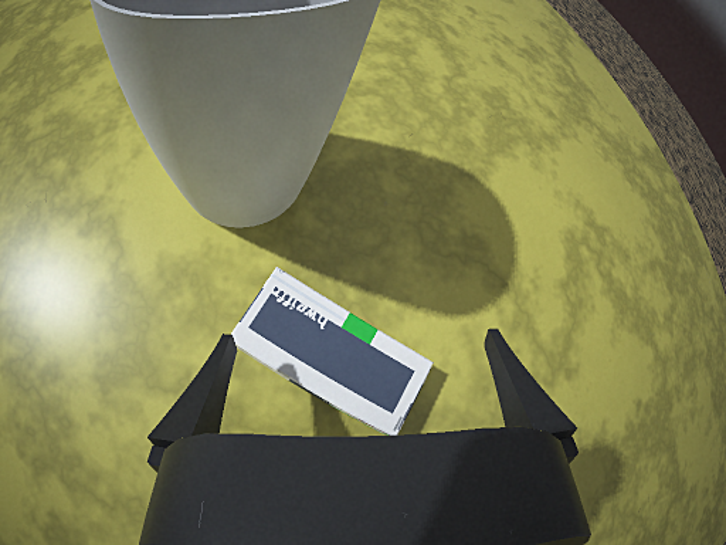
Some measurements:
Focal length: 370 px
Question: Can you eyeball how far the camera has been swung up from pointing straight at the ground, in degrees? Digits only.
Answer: 23

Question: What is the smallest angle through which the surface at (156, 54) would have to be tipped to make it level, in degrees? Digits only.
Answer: 89

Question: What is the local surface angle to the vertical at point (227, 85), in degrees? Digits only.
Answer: 2

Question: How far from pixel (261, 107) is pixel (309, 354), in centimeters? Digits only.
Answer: 9.7

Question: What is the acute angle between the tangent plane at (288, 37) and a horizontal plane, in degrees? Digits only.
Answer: 89

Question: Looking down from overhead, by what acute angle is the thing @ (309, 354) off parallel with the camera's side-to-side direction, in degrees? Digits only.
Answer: 29

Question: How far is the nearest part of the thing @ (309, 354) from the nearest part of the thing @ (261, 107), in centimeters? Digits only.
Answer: 2.7

